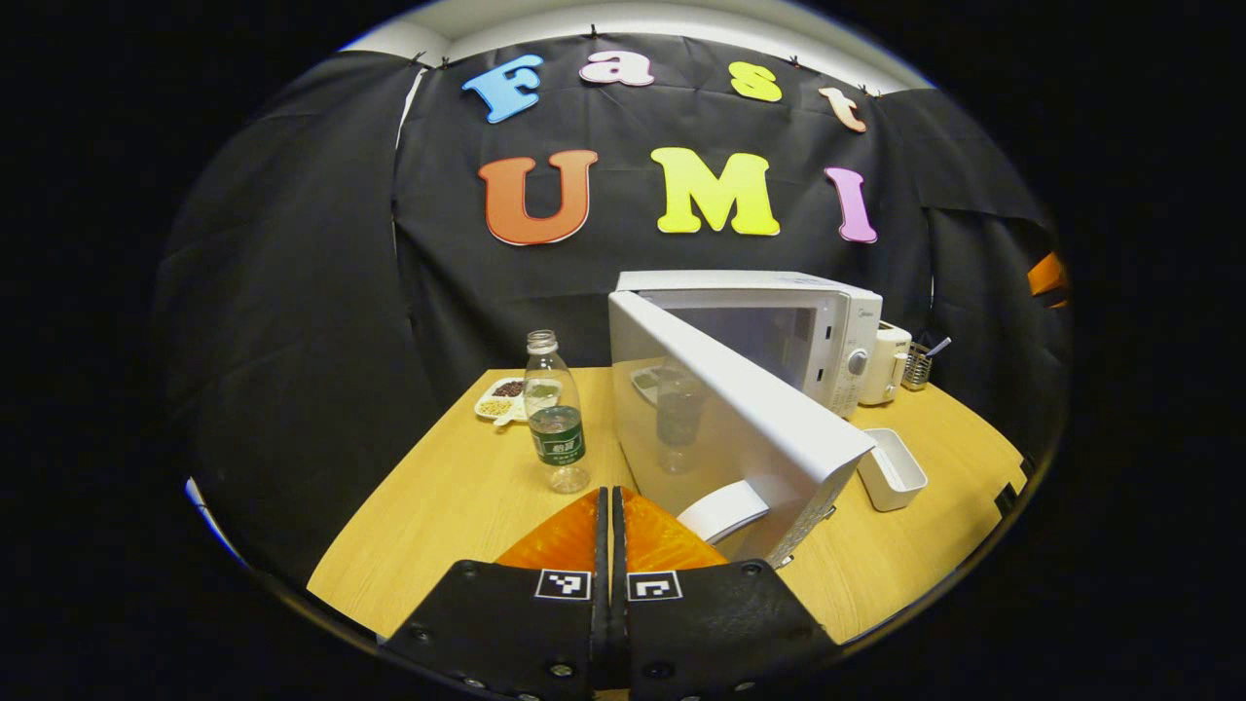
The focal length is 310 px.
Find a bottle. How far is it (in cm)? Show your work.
Location: (551, 397)
Edges: (528, 416), (579, 407)
Apparent span = √((579 - 528)² + (416 - 407)²) = 52 px
Physical span ≈ 5.3 cm
Depth = focal length × physical span / apparent span = 310 × 5.3 / 52 = 31.6 cm
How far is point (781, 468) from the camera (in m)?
0.09
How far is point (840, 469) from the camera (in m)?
0.08
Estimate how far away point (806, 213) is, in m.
0.67
